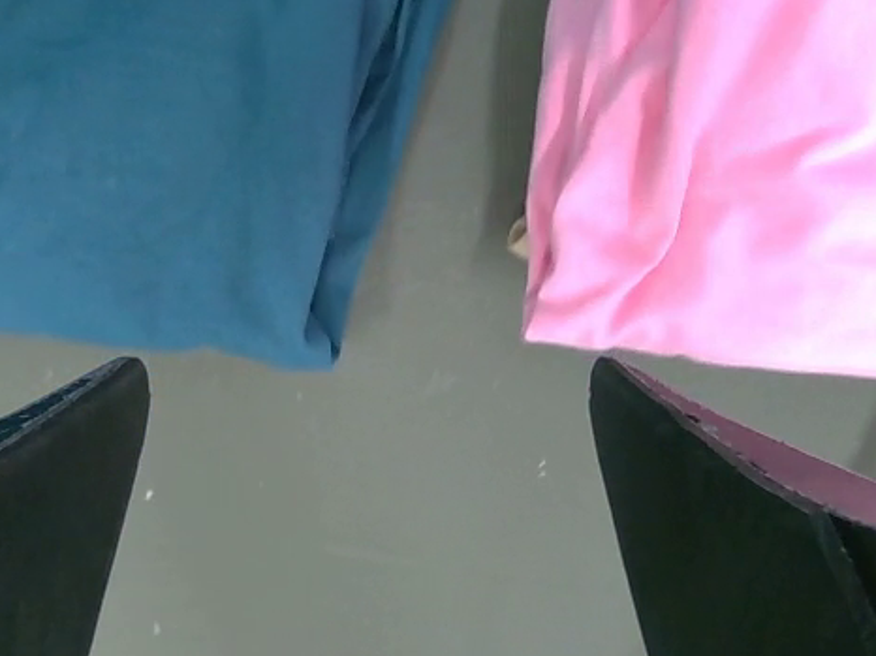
Prompt: If we cropped this photo down to only its right half, would the part of the pink shirt at (782, 98) still be in it?
A: yes B: no
Response: A

Prompt: Before grasping, the arm should get the blue shirt at (87, 61) into the image centre. Should the camera yaw right or left?
A: left B: right
Response: A

